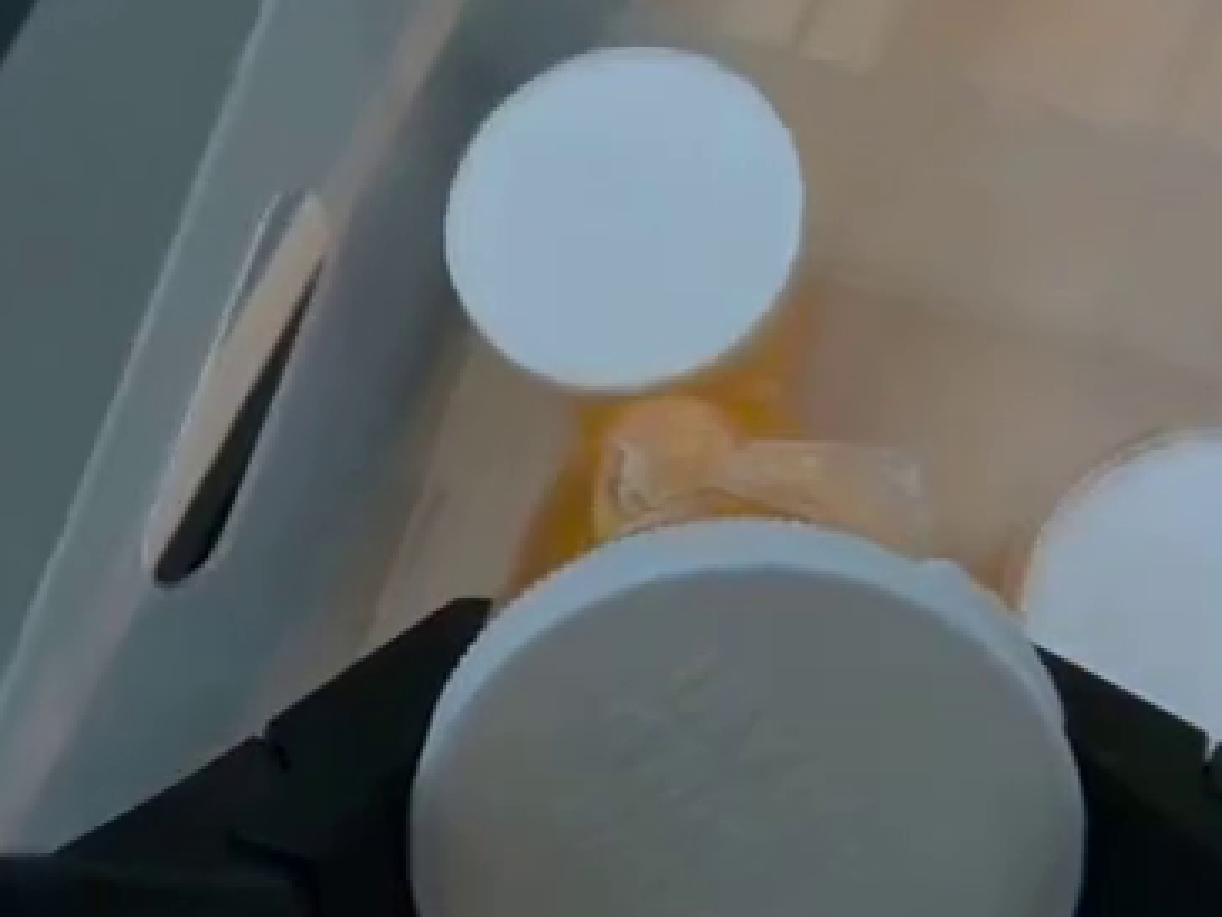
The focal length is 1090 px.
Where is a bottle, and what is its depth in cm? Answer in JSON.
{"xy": [743, 817], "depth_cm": 6.8}
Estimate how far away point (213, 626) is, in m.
0.167
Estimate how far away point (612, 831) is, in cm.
6.9
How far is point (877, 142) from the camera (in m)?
0.198
